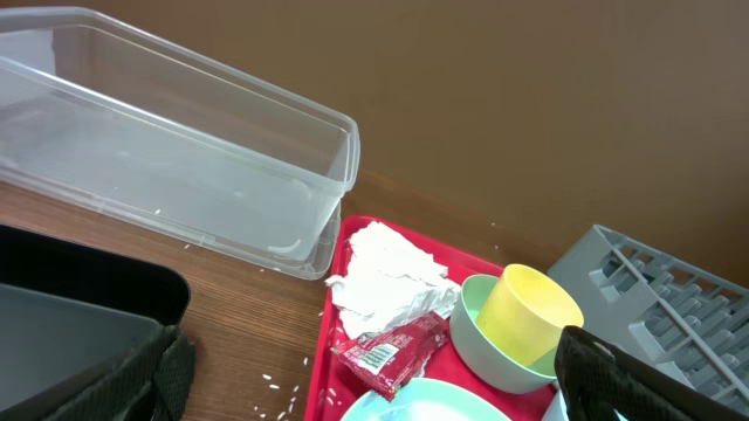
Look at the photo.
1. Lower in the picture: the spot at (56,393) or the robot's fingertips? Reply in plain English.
The spot at (56,393) is lower in the picture.
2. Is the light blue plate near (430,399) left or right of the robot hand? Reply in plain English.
That's right.
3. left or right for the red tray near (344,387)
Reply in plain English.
The answer is left.
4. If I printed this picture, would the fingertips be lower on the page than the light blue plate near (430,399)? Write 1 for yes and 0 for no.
0.
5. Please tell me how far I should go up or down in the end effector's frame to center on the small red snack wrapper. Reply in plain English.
That's 150 mm down, gripper frame.
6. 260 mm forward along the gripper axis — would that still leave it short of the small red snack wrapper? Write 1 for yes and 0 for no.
0
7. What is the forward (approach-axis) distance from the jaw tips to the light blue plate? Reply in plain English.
Something like 124 mm.
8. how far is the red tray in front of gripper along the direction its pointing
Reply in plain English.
120 mm more.
